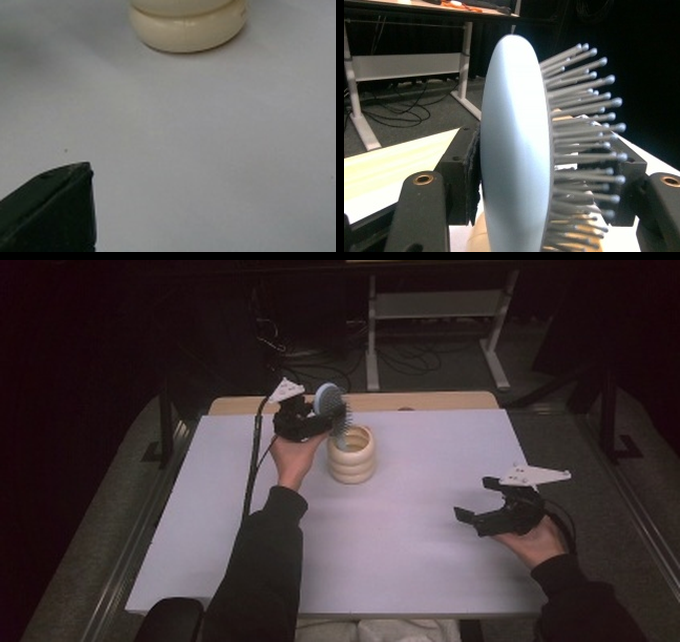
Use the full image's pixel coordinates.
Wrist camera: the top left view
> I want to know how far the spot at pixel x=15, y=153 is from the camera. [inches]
10.1 inches
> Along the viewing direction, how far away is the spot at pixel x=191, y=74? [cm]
28.2 centimetres
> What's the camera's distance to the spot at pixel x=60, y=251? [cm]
7.7 centimetres
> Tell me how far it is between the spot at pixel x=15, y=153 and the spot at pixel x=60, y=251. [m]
0.195 metres
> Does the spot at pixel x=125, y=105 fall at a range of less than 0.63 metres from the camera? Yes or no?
Yes
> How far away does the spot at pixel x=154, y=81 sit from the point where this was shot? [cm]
28.5 centimetres
